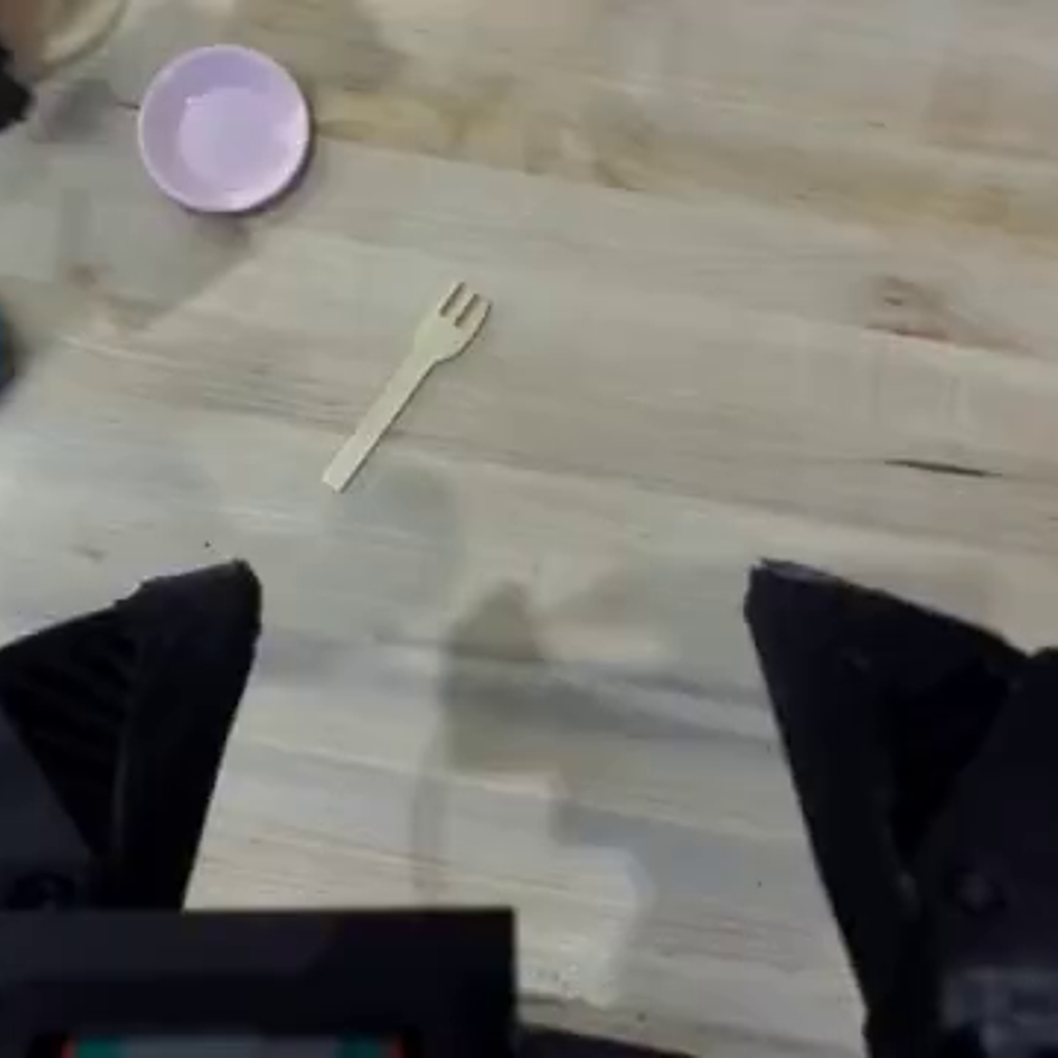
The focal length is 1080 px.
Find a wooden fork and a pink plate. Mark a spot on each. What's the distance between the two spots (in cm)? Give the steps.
Wooden fork: at (456, 321), depth ≈ 49.2 cm
Pink plate: at (227, 107), depth ≈ 50.1 cm
Gap across the image ≈ 14.8 cm
Depth gap = 50.1 − 49.2 = 0.9 cm
Total distance = √(gap across the image² + depth gap²) = √(14.8² + 0.9²) = 14.8 cm
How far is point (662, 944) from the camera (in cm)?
47.2
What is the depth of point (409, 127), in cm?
50.3
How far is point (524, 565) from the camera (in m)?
0.487
